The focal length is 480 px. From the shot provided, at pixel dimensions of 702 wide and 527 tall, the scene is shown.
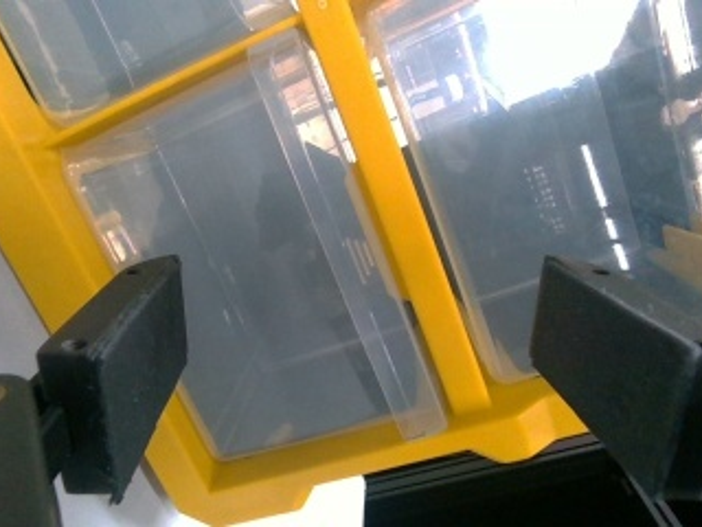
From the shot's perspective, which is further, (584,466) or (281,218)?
(584,466)

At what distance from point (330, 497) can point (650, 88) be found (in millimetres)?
294

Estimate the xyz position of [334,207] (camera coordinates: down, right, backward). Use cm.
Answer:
(-1.5, -0.5, -12.9)

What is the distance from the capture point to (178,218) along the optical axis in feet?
0.449

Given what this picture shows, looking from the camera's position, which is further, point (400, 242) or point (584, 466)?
point (584, 466)

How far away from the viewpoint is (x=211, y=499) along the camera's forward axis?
15.5cm

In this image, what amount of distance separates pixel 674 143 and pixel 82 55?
0.162m

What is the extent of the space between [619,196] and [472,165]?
0.040m

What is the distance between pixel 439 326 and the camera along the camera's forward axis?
138mm

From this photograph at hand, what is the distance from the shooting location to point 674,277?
126 mm

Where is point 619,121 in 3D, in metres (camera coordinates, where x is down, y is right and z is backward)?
(-0.037, 0.069, -0.128)

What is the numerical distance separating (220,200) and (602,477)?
144.5 centimetres

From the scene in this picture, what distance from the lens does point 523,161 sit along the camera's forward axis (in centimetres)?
13.2

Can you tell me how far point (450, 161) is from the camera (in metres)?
0.132

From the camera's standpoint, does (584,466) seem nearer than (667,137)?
No

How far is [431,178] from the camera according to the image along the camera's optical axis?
13.3 centimetres

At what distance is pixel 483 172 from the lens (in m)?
0.133

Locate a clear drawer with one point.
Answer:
[270,273]
